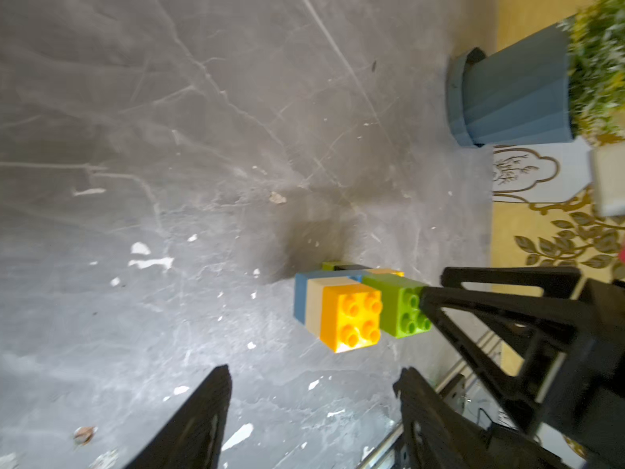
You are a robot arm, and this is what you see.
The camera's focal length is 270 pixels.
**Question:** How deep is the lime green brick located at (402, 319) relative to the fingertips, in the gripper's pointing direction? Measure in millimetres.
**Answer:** ~77mm.

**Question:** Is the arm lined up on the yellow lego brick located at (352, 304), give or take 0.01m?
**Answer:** No.

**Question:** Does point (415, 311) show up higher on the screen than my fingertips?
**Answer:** Yes.

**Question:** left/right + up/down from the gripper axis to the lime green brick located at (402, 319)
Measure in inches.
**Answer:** Right 2.5in, down 1.7in.

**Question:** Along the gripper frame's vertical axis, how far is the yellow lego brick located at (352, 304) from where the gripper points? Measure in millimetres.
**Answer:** Down 21mm.

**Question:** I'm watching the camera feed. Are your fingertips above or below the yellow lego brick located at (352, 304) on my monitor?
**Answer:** Below.

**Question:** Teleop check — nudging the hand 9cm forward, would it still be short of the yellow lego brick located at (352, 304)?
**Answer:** No.

